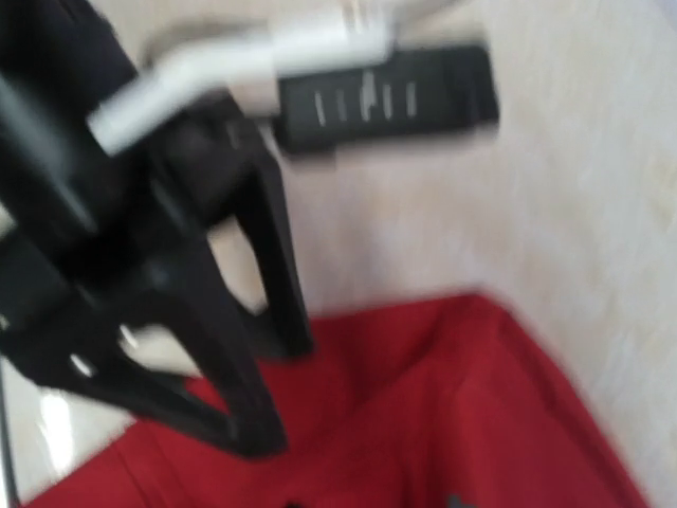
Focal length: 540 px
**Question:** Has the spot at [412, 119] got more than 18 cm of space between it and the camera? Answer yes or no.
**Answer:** no

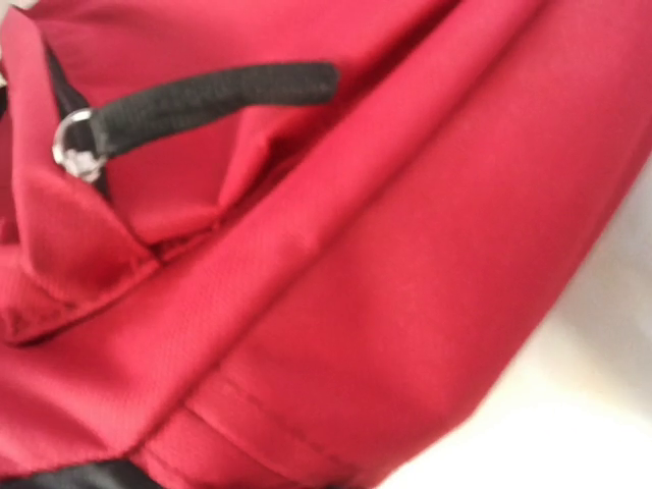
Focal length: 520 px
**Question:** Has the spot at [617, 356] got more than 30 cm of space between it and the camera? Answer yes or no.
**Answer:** no

